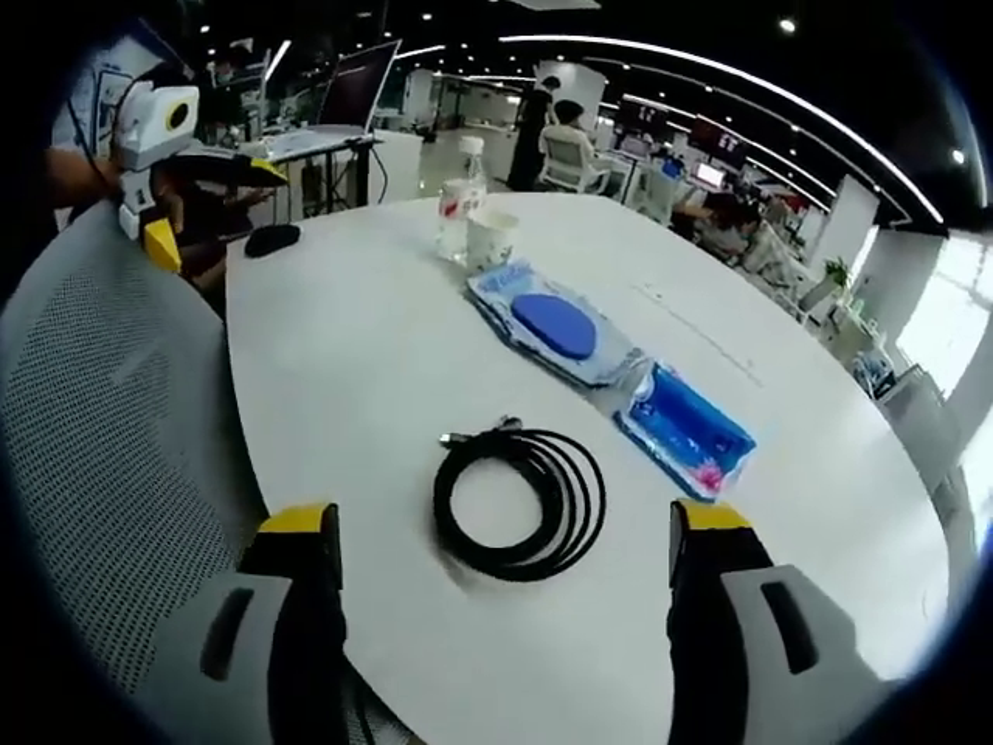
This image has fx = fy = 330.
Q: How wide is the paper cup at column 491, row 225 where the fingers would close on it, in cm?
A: Around 6.1 cm across.
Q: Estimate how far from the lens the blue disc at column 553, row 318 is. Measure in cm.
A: It's 36.8 cm away.
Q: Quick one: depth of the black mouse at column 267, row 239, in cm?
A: About 40.1 cm.
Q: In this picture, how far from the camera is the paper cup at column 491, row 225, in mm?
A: 402 mm, roughly.
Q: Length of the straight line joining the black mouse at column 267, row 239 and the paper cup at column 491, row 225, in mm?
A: 365 mm
